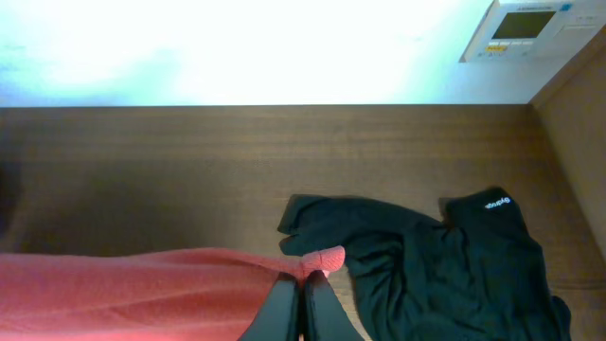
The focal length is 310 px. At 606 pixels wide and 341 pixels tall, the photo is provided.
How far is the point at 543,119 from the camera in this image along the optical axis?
699mm

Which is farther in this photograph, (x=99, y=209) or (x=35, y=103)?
(x=35, y=103)

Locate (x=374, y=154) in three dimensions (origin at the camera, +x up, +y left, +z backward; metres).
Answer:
(0.032, -0.160, -0.663)

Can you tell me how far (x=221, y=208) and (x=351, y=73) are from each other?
387 mm

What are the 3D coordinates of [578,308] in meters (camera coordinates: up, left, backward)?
(-0.234, -0.470, -0.516)

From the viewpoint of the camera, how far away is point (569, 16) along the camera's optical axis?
517mm

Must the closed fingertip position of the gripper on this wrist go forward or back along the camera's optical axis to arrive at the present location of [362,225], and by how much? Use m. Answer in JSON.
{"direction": "forward", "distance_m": 0.469}

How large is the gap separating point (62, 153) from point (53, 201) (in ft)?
0.38

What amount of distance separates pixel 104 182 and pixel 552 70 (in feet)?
3.17

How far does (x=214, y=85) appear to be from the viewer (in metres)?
0.68

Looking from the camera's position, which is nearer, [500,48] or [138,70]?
[500,48]

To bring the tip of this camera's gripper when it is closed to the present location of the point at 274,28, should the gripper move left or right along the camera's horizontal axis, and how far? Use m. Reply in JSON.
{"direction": "left", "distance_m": 0.047}

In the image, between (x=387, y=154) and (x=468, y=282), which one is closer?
(x=468, y=282)

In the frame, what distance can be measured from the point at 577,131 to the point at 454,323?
1.553 ft

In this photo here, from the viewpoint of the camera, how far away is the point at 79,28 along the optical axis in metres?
0.55

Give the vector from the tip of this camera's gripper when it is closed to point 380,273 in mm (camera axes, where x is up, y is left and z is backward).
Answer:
(-141, -136, -426)

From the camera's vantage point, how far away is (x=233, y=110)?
2.375ft

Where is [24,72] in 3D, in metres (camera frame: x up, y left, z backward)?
(0.203, 0.576, -0.635)

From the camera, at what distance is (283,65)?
626mm

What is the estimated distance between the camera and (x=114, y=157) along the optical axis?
26.22 inches

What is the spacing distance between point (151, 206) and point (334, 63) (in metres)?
0.47

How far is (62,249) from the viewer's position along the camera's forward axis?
22.48 inches

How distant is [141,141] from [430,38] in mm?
634

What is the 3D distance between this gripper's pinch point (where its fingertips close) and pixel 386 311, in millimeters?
468

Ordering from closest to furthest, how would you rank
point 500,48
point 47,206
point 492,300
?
point 492,300 < point 500,48 < point 47,206

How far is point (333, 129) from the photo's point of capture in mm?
695

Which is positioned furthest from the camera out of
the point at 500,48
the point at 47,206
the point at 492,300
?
the point at 47,206
